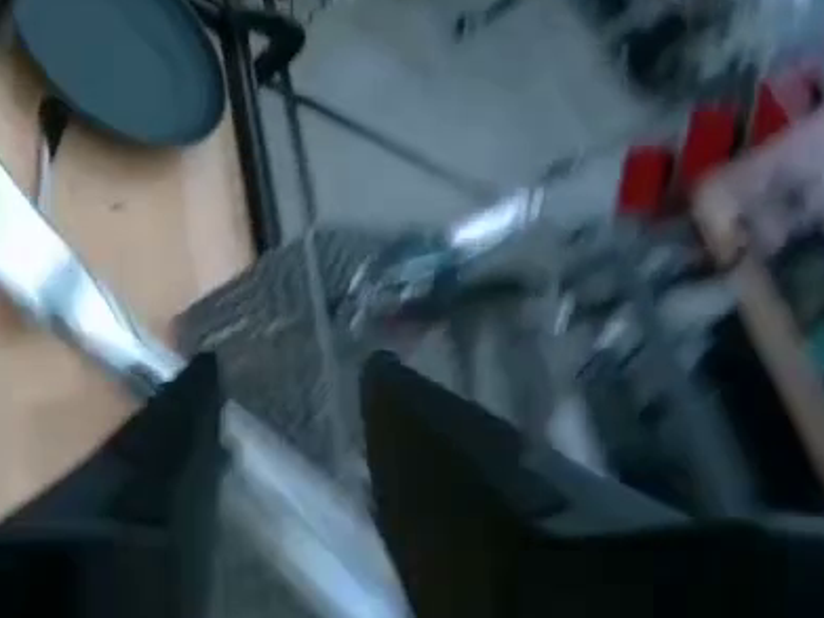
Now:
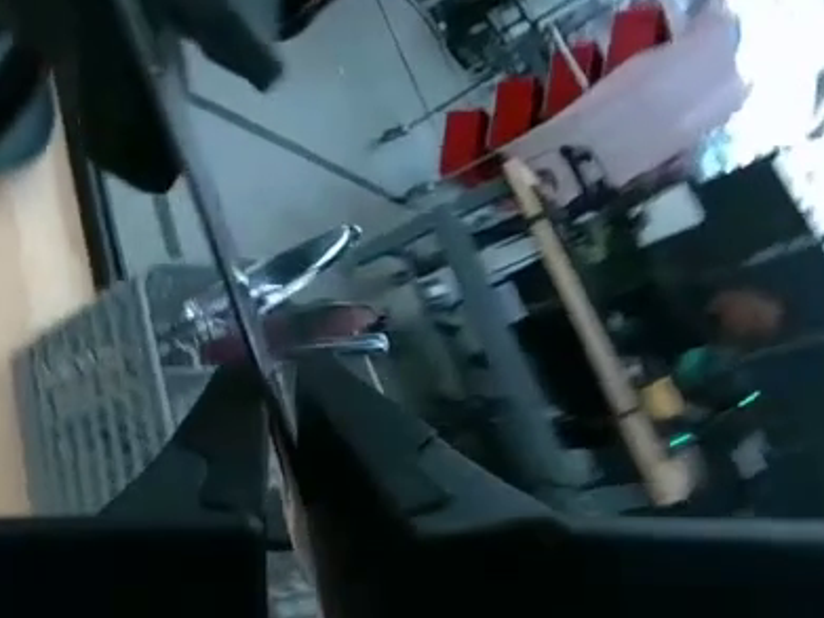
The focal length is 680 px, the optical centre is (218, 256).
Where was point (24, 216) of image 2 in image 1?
[191, 189]
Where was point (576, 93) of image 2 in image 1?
[786, 129]
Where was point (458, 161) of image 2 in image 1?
[638, 200]
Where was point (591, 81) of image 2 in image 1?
[807, 113]
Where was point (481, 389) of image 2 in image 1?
[657, 449]
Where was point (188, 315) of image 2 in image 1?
[351, 283]
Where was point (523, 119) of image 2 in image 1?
[719, 157]
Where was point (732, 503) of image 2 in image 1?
out of view
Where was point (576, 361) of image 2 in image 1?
[780, 429]
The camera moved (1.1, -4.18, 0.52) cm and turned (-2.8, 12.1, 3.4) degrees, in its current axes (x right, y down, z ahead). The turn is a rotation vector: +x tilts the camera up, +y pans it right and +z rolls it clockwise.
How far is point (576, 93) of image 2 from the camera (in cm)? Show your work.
Same point in image 1: (786, 129)
Lens distortion: small
Corrected for the turn = (786, 129) rotated by (2.8, -12.1, -3.4) degrees = (573, 88)
Shift in y = 88 - 93 = -5 px, too small to triangulate
Depth ≈ 345.1 cm
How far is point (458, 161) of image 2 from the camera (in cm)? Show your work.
Same point in image 1: (638, 200)
Lens distortion: small
Corrected for the turn = (638, 200) rotated by (2.8, -12.1, -3.4) degrees = (457, 155)
Shift in y = 155 - 161 = -6 px, too small to triangulate
Depth ≈ 381.4 cm
